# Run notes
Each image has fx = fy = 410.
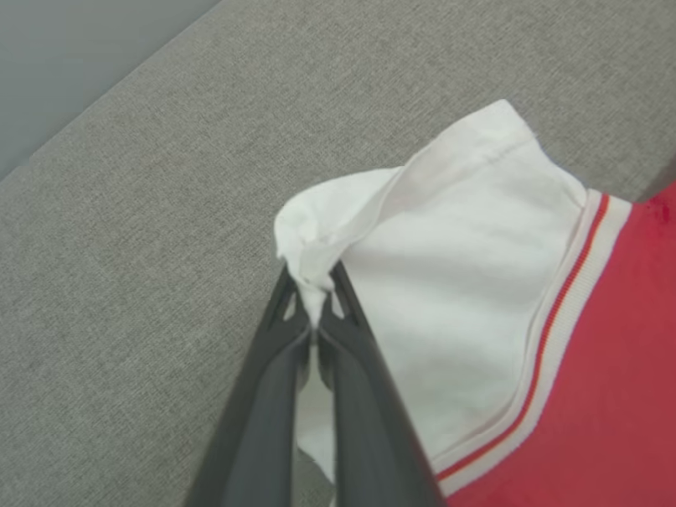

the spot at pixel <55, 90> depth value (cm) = 39.4
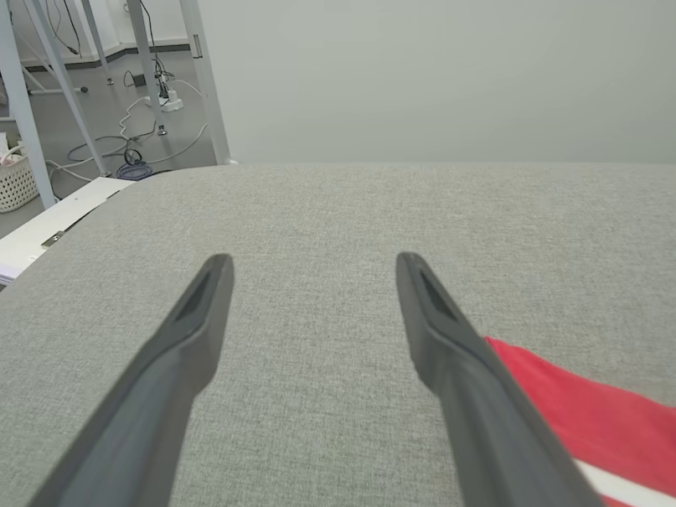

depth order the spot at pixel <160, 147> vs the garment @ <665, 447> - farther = spot at pixel <160, 147>
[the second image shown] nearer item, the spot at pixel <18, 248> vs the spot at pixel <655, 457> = spot at pixel <655, 457>
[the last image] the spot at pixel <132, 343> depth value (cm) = 25.0
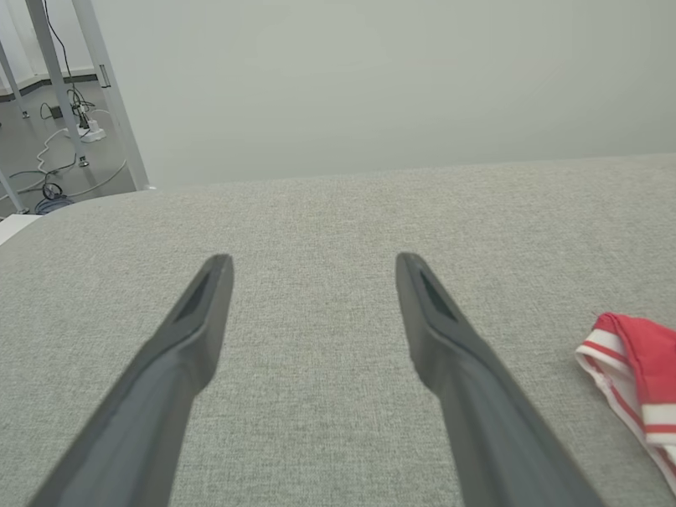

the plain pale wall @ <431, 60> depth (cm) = 61.0
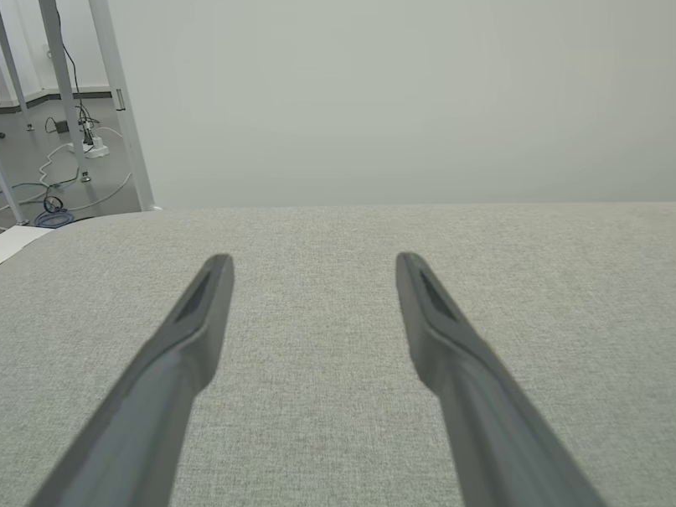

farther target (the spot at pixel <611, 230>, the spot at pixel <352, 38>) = spot at pixel <352, 38>
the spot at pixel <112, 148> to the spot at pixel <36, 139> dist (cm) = 53.3
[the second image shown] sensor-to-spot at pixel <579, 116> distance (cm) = 61.3
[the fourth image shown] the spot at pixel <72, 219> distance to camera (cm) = 122.5
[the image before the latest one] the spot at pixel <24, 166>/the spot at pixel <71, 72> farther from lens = spot at pixel <71, 72>
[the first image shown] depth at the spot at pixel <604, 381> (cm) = 15.9
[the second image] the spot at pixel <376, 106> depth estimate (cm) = 64.0
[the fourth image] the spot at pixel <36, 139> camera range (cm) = 192.8
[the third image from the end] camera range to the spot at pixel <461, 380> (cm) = 7.5
